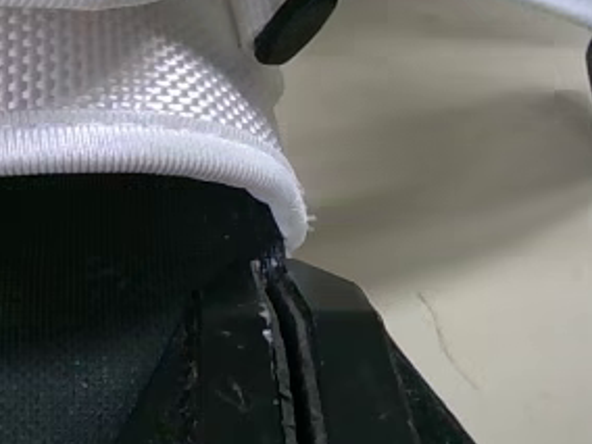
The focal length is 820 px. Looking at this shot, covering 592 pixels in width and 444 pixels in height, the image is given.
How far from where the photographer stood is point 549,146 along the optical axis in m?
0.164

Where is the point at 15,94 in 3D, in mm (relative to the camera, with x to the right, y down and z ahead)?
(-26, -12, 74)

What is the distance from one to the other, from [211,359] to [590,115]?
0.125 meters

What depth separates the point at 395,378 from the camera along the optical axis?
0.227 feet

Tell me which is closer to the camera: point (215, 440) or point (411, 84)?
point (215, 440)

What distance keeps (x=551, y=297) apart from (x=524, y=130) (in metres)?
0.039

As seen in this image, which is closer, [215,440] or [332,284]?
[215,440]

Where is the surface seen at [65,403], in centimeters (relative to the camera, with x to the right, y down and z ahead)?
(-2.5, 2.0, 8.5)

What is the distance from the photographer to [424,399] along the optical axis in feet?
0.237

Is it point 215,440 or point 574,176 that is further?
point 574,176

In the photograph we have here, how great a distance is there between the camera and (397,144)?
0.157 metres

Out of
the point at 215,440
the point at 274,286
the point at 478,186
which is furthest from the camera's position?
the point at 478,186

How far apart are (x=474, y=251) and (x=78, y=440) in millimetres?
83

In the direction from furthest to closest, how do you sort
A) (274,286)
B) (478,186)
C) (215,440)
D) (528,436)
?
(478,186), (528,436), (274,286), (215,440)

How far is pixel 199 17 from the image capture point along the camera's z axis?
92 mm

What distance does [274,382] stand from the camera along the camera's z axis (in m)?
0.068

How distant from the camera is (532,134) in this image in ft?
0.543

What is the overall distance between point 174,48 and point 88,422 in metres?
0.040

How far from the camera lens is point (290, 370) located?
7.1cm

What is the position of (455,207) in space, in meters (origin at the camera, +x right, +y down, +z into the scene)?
(0.028, -0.002, 0.150)

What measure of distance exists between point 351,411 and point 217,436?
0.011m

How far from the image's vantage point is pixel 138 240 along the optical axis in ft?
0.305
